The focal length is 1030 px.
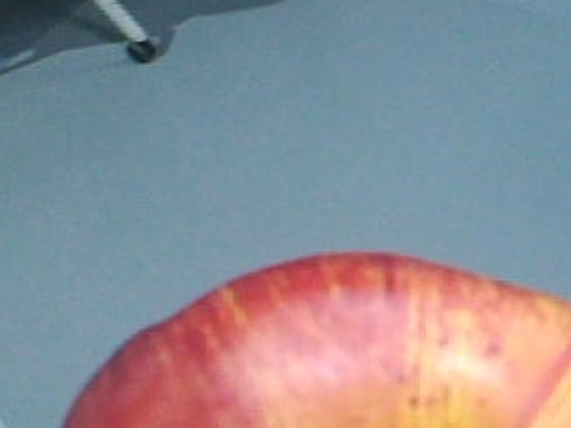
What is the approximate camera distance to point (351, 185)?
1.757m

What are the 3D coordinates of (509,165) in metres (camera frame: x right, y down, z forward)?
(0.363, -0.080, 1.632)

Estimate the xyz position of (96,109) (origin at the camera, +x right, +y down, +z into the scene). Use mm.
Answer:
(-395, -223, 2245)

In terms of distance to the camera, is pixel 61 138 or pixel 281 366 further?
pixel 61 138

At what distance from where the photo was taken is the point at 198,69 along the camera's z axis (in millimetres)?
2194

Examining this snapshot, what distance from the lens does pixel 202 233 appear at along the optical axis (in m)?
1.832

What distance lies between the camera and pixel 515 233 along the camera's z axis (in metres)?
1.527

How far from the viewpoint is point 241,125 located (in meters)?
2.006

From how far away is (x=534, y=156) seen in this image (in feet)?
5.317

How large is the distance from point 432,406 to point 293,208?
169.0cm

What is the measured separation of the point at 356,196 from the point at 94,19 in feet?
3.455

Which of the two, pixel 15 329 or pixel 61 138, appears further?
pixel 61 138

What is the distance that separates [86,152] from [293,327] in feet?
6.869

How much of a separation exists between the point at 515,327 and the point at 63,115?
7.387 ft

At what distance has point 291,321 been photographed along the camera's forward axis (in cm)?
9.4

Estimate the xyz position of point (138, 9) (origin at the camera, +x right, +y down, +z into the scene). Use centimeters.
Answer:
(-34.0, -48.1, 247.2)

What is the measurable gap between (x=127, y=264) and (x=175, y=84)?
1.635 feet

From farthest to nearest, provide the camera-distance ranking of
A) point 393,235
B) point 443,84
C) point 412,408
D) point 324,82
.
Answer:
1. point 324,82
2. point 443,84
3. point 393,235
4. point 412,408

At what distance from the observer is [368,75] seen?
76.73 inches

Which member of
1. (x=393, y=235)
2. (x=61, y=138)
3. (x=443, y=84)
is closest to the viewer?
(x=393, y=235)

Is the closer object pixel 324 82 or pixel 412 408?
pixel 412 408

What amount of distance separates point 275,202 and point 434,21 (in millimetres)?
499

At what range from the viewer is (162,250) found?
1.843 meters
